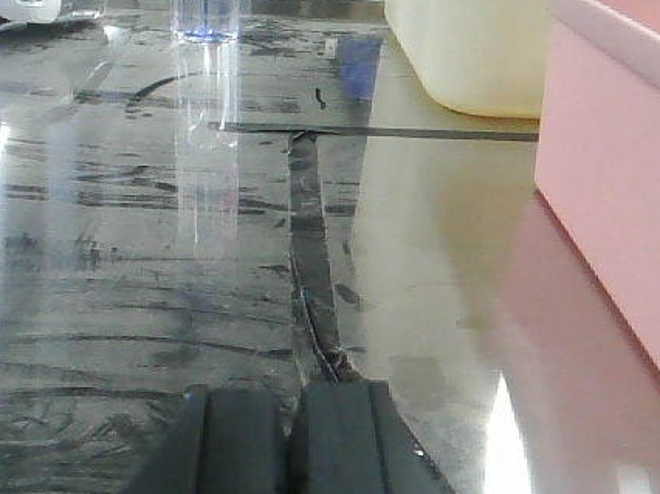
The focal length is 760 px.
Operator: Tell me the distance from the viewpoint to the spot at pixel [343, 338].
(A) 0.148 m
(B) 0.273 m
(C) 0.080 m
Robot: (B) 0.273 m
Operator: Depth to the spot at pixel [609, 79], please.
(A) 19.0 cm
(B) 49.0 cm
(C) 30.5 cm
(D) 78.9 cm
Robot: (C) 30.5 cm
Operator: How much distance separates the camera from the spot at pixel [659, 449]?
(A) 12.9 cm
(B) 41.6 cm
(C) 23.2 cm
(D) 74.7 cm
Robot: (C) 23.2 cm
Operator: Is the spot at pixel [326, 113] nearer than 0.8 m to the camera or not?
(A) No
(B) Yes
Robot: (B) Yes
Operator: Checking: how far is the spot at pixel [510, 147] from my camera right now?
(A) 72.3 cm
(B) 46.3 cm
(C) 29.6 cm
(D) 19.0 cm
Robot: (B) 46.3 cm
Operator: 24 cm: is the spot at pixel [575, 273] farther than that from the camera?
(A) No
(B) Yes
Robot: (B) Yes
